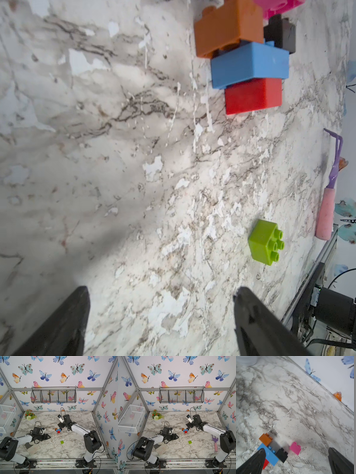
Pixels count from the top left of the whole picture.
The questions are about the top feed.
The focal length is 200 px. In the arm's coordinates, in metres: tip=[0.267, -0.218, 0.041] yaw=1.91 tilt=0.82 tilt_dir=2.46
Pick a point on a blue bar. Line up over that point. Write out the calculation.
Blue bar: pixel (248, 64)
Where the gripper would land: (127, 270)
Gap right in the picture ≈ 0.070 m
Gap up in the picture ≈ 0.117 m
Picture right, in the arm's axes = (cos(yaw), sin(yaw)) = (cos(1.91), sin(1.91)) = (-0.333, 0.943)
Picture up, in the arm's axes = (-sin(yaw), cos(yaw)) = (-0.943, -0.333)
Move = gap right × picture right + gap up × picture up = 0.070 × (-0.333, 0.943) + 0.117 × (-0.943, -0.333) = (-0.134, 0.027) m
New position = tip + move = (0.267, -0.218) + (-0.134, 0.027) = (0.133, -0.191) m
Length of the move = √((-0.134)² + 0.027²) = 0.137 m
Lined up before moving (within 0.02 m)? 0.137 ≥ 0.02, so no
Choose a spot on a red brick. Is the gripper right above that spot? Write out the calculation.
Red brick: pixel (253, 95)
Where the gripper would land: (127, 270)
Gap right in the picture ≈ 0.091 m
Gap up in the picture ≈ 0.105 m
Picture right, in the arm's axes = (cos(yaw), sin(yaw)) = (cos(1.91), sin(1.91)) = (-0.333, 0.943)
Picture up, in the arm's axes = (-sin(yaw), cos(yaw)) = (-0.943, -0.333)
Move = gap right × picture right + gap up × picture up = 0.091 × (-0.333, 0.943) + 0.105 × (-0.943, -0.333) = (-0.129, 0.051) m
New position = tip + move = (0.267, -0.218) + (-0.129, 0.051) = (0.138, -0.167) m
Length of the move = √((-0.129)² + 0.051²) = 0.139 m
Lined up (within 0.02 m)? 0.139 ≥ 0.02, so no
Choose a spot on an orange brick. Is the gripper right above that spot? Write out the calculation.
Orange brick: pixel (225, 29)
Where the gripper would land: (127, 270)
Gap right in the picture ≈ 0.051 m
Gap up in the picture ≈ 0.132 m
Picture right, in the arm's axes = (cos(yaw), sin(yaw)) = (cos(1.91), sin(1.91)) = (-0.333, 0.943)
Picture up, in the arm's axes = (-sin(yaw), cos(yaw)) = (-0.943, -0.333)
Move = gap right × picture right + gap up × picture up = 0.051 × (-0.333, 0.943) + 0.132 × (-0.943, -0.333) = (-0.141, 0.004) m
New position = tip + move = (0.267, -0.218) + (-0.141, 0.004) = (0.126, -0.214) m
Length of the move = √((-0.141)² + 0.004²) = 0.141 m
Lined up (within 0.02 m)? 0.141 ≥ 0.02, so no
